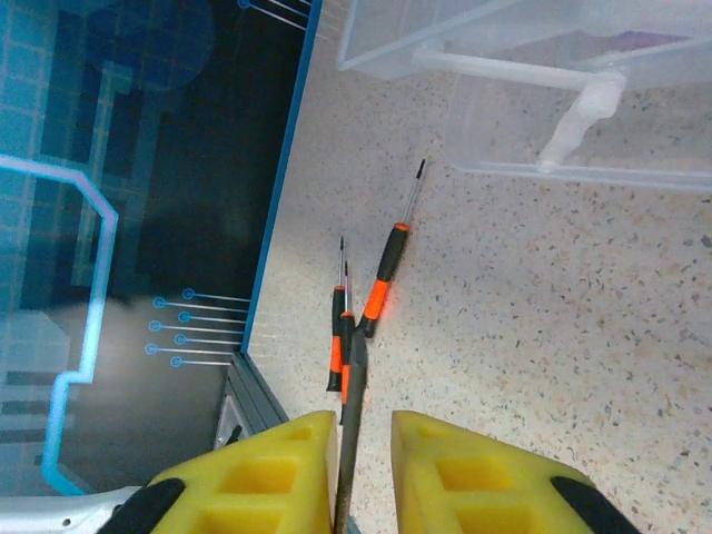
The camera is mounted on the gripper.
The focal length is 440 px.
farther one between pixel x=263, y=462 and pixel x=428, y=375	Pixel x=428, y=375.
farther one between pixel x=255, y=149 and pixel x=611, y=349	Pixel x=255, y=149.
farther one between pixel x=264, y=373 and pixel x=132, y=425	Pixel x=132, y=425.
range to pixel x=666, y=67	18.5 cm.
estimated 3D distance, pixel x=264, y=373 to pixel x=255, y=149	33.2 cm.
